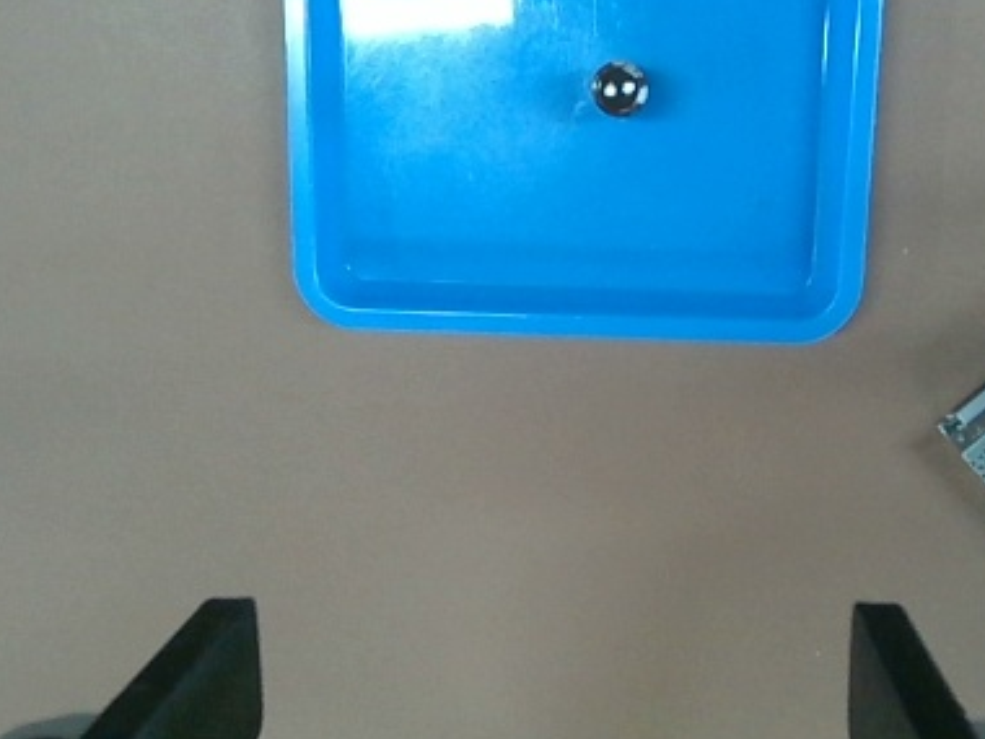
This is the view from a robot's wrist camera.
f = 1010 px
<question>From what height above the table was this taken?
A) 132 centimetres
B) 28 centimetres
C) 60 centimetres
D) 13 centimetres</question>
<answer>C</answer>
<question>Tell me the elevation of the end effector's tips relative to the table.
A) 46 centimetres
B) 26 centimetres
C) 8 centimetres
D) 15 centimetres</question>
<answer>A</answer>
